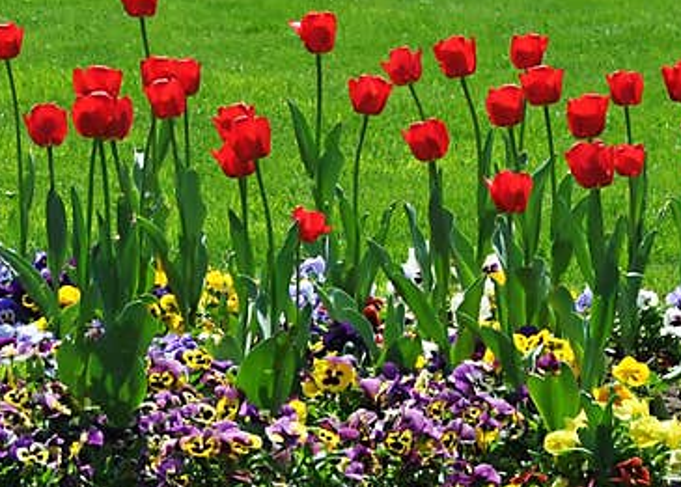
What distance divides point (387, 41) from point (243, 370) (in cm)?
1500

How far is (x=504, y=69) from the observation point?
26.9m

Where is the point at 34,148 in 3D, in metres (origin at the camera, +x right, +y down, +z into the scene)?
(-1.43, -0.44, 22.17)

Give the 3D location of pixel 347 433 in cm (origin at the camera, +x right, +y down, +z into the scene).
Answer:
(2, 52, 1298)

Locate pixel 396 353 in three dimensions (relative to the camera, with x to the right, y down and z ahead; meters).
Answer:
(0.16, 0.32, 13.83)

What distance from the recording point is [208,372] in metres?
13.6

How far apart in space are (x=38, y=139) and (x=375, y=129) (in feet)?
34.4

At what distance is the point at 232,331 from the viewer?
1423 centimetres

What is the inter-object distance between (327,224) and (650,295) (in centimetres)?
131

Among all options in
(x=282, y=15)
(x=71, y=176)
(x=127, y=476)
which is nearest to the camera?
(x=127, y=476)

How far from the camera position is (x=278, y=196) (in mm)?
20393

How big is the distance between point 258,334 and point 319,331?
15.8 inches

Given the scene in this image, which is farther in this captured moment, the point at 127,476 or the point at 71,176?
the point at 71,176

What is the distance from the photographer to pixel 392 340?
13.8m

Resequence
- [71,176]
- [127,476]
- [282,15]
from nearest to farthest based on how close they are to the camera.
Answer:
[127,476]
[71,176]
[282,15]

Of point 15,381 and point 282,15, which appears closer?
point 15,381

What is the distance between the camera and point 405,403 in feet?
43.2

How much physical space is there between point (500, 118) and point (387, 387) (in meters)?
0.87

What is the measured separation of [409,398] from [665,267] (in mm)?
4832

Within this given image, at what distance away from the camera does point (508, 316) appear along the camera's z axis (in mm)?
14003

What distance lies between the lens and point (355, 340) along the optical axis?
1419cm

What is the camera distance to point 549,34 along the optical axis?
2847 cm
